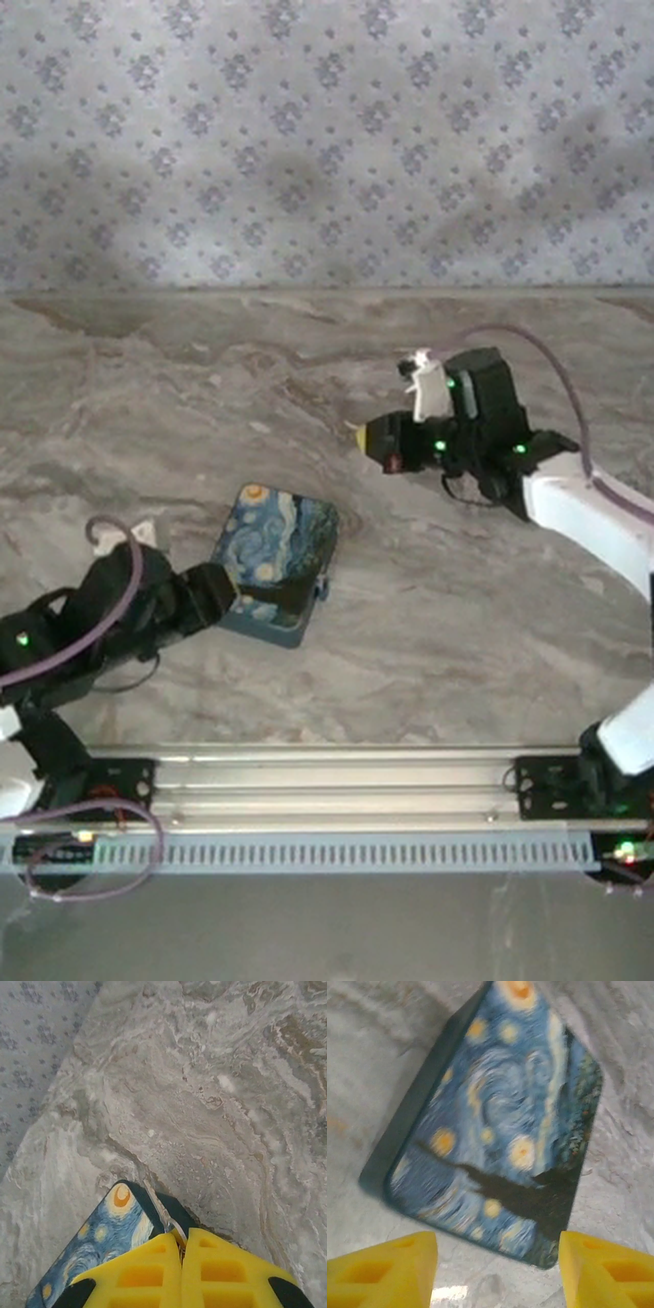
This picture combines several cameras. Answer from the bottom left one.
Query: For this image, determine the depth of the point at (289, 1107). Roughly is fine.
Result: 0.25 metres
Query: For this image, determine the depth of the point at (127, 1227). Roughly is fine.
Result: 0.23 metres
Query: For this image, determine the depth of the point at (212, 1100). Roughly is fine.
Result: 0.32 metres
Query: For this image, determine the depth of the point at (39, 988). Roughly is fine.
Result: 0.62 metres
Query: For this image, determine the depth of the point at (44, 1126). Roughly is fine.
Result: 0.57 metres
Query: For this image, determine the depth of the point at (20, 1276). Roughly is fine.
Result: 0.44 metres
